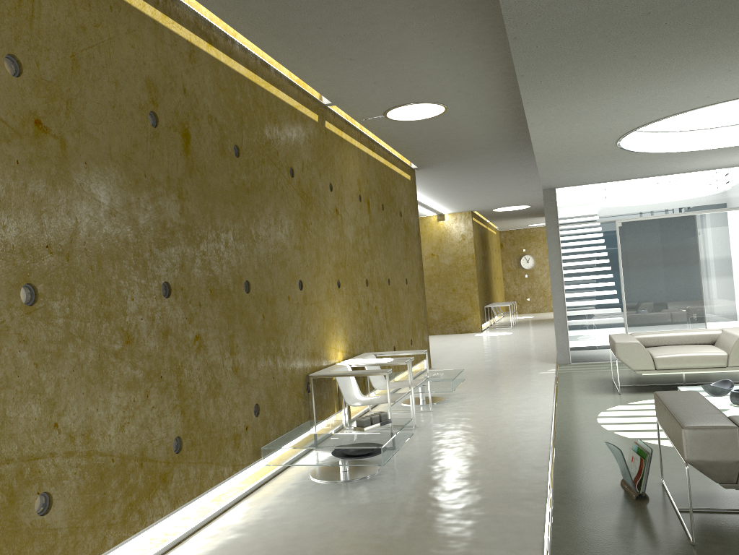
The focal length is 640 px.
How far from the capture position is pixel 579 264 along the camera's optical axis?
9.75m

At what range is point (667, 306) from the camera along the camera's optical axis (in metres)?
9.35

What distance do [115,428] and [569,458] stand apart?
3188mm

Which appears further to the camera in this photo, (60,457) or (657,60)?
(657,60)

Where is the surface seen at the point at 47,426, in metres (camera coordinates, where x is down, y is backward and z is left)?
(0.65, -2.80, 1.41)

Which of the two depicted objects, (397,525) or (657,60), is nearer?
(397,525)

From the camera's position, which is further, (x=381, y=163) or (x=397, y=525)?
(x=381, y=163)

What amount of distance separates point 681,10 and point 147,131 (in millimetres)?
3008

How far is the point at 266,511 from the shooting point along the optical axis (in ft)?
13.4

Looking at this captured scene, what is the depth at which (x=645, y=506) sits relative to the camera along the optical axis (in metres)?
3.65

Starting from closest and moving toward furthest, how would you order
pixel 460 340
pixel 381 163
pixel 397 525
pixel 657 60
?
1. pixel 397 525
2. pixel 657 60
3. pixel 381 163
4. pixel 460 340

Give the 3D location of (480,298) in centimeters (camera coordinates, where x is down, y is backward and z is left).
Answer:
(59, -1762, -305)

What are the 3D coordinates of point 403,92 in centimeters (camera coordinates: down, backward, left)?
(-185, -642, -34)

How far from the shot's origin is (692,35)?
379 centimetres

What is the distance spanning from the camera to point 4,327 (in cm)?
263

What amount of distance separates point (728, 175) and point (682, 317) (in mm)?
2121

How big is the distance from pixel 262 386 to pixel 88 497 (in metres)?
1.86

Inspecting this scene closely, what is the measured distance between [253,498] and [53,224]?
237 cm

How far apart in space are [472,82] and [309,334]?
2.92 m

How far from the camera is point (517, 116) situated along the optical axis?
25.3 feet

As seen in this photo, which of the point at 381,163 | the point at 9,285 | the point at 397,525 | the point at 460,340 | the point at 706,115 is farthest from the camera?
the point at 460,340

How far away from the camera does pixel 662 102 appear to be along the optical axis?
5.27 meters

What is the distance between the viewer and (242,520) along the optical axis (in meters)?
3.95
